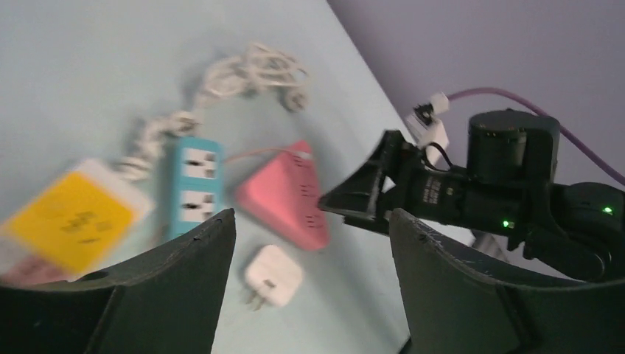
the white two-prong plug at pixel <274, 274> width, estimated: 0.065 m
